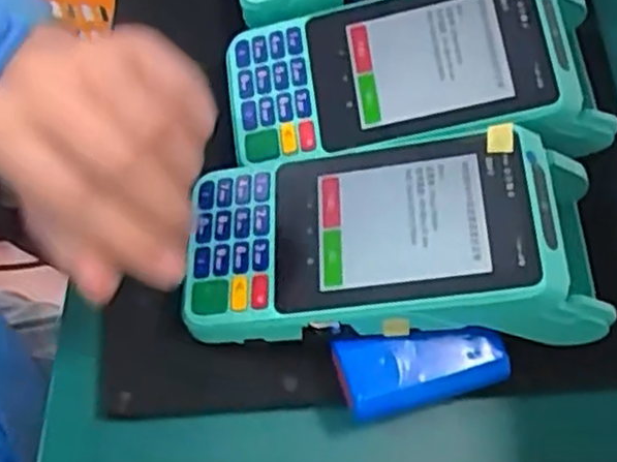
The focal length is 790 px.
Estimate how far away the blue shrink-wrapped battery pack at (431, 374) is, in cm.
32.1
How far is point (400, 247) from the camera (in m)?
0.294
